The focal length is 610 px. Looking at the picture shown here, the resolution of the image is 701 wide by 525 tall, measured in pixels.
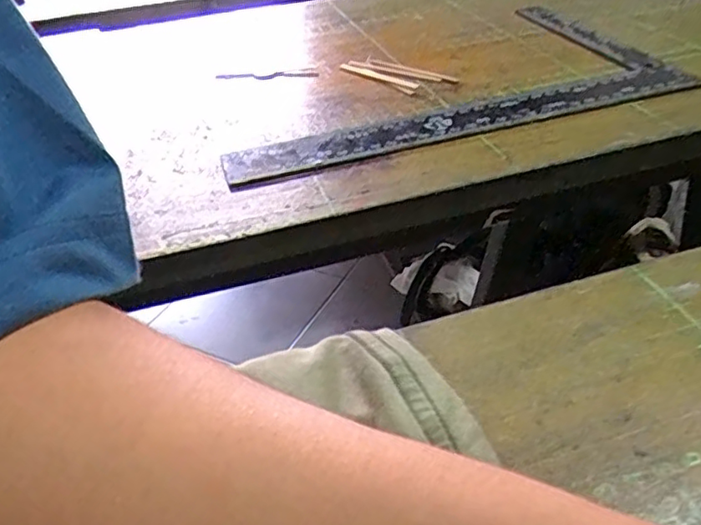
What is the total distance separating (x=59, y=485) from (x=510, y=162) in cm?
28.4

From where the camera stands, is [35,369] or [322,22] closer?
[35,369]

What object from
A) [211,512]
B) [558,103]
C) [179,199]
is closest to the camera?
[211,512]

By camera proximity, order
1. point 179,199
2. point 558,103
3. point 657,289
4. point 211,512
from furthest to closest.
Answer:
point 558,103 > point 179,199 > point 657,289 > point 211,512

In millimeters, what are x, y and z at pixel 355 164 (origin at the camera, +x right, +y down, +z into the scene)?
(3, -56, 348)

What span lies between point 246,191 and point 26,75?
0.15 m

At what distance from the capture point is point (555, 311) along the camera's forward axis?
235mm

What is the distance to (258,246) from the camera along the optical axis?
0.996 ft

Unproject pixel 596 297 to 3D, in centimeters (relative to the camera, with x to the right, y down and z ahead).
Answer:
(9.7, 1.4, 24.0)

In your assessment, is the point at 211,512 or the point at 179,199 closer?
the point at 211,512

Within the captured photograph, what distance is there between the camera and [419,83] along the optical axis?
43.5 centimetres

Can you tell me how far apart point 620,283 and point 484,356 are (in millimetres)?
70

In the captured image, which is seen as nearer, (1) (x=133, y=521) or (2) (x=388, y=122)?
(1) (x=133, y=521)

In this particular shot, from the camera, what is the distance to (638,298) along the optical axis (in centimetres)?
23.9

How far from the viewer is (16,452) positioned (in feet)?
0.41

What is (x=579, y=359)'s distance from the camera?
0.705 feet

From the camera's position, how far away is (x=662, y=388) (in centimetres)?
20.3

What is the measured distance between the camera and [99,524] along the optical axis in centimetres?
11.7

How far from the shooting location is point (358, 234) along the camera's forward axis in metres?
0.32

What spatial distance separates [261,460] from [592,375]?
5.32 inches

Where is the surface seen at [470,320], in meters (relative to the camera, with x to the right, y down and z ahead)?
(0.047, 0.023, 0.239)

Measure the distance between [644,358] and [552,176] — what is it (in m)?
0.15

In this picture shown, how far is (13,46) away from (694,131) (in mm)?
350
